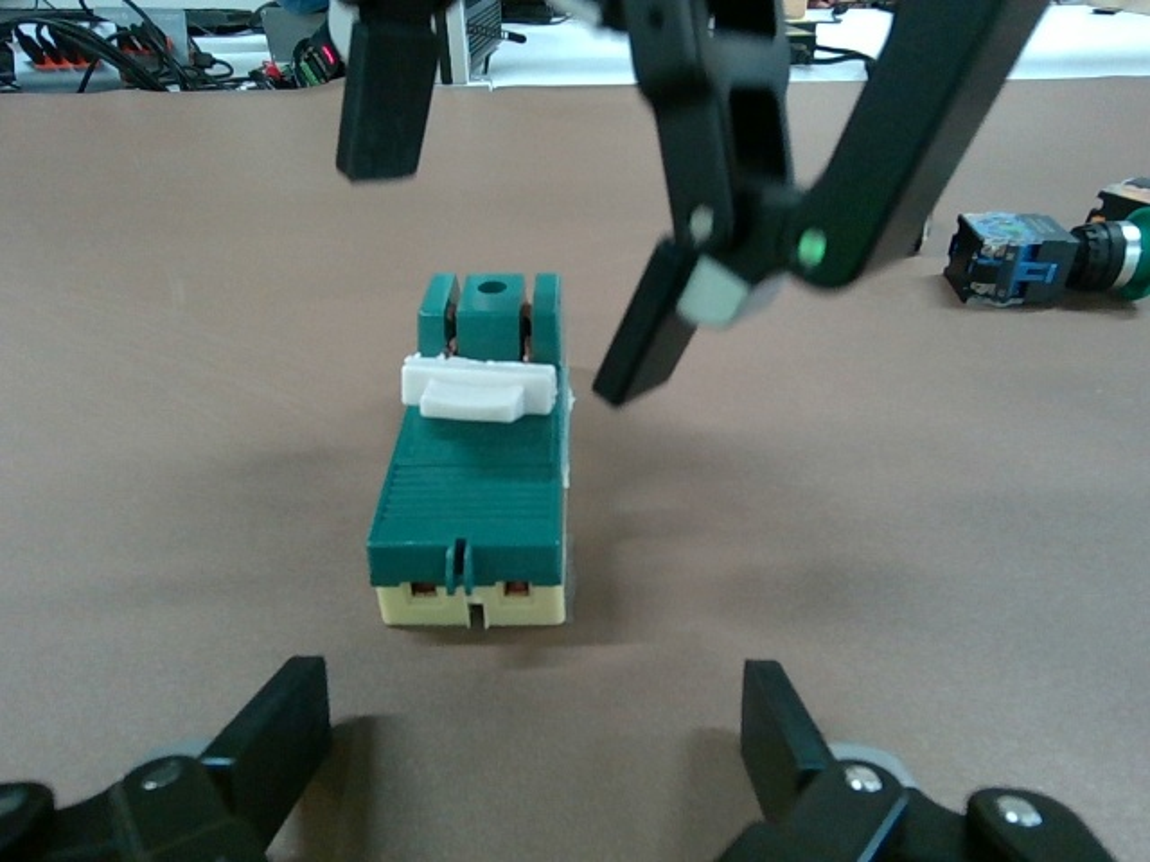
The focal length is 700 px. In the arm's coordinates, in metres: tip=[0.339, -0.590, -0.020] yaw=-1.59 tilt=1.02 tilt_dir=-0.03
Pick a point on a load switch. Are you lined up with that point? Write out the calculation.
Load switch: pixel (478, 485)
Going straight down, the gripper lands at: (536, 701)
Error right in the image ~ -0.014 m
Error up in the image ~ 0.032 m
Image right, in the arm's axes = (cos(yaw), sin(yaw)) = (cos(-1.59), sin(-1.59)) = (-0.019, -1.000)
Image up, in the arm's axes = (-sin(yaw), cos(yaw)) = (1.000, -0.019)
Move = error right * image right + error up * image up = -0.014 * (-0.019, -1.000) + 0.032 * (1.000, -0.019) = (0.032, 0.013) m
Target = tip + move = (0.339, -0.590) + (0.032, 0.013) = (0.371, -0.577) m
Distance to move = sqrt(0.032**2 + 0.013**2) = 0.035 m
Lined up (within 0.02 m)? 0.035 >= 0.02, so no
